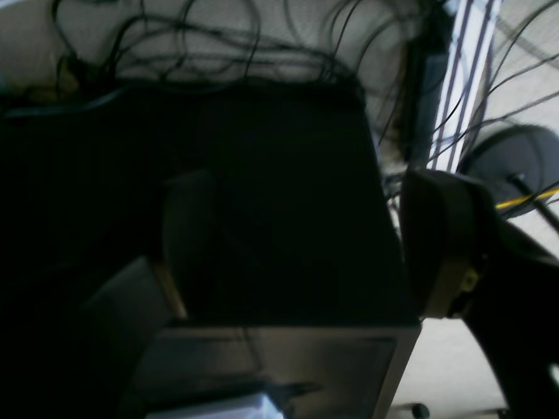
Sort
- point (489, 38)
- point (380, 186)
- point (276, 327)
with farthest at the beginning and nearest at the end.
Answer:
1. point (489, 38)
2. point (380, 186)
3. point (276, 327)

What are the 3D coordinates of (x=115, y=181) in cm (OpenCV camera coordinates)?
(-16.8, -2.9, 38.0)

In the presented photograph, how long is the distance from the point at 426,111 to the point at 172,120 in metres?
0.400

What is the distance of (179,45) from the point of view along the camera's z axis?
1.955ft

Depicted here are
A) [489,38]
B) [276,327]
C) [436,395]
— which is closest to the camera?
[276,327]

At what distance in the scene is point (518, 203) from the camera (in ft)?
2.242

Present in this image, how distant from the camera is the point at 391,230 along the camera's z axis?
11.45 inches

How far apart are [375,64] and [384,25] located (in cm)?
6.0

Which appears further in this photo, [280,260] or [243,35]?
[243,35]

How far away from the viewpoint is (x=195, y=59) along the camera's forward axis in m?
0.606

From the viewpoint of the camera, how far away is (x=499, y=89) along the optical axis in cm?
58.8

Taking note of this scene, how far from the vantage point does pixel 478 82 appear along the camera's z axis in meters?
0.556

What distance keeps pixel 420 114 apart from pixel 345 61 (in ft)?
0.513

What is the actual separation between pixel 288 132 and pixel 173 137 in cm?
14.4

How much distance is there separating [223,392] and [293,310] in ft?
0.376

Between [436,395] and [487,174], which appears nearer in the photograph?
[487,174]

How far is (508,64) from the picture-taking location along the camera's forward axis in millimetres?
559

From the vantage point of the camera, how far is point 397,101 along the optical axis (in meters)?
0.598

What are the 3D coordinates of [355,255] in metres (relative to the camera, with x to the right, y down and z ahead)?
(0.061, 0.037, 0.272)

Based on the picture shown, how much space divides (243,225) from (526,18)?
0.586 metres

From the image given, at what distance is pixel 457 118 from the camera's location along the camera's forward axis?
58.0 centimetres

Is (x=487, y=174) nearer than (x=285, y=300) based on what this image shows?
No

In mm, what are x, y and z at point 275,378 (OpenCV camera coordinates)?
(-3, 135, 275)
